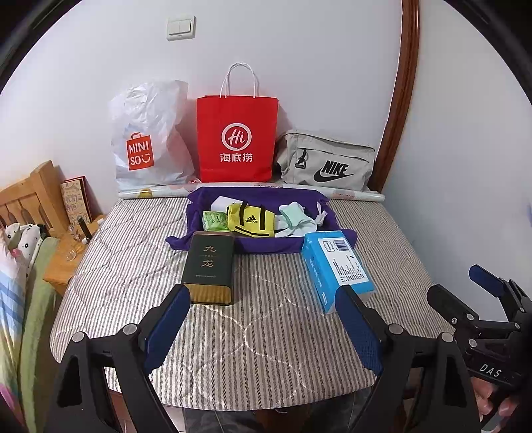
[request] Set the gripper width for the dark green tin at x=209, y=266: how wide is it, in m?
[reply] roughly 0.079 metres
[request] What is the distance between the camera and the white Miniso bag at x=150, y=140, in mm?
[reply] roughly 445 millimetres
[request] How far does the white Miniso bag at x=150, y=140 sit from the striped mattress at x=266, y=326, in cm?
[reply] roughly 51.8 centimetres
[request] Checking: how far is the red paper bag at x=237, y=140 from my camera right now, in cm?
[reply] roughly 54.5 centimetres
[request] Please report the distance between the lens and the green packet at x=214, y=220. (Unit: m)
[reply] roughly 0.417 metres
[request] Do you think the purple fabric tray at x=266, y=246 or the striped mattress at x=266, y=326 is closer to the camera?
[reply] the striped mattress
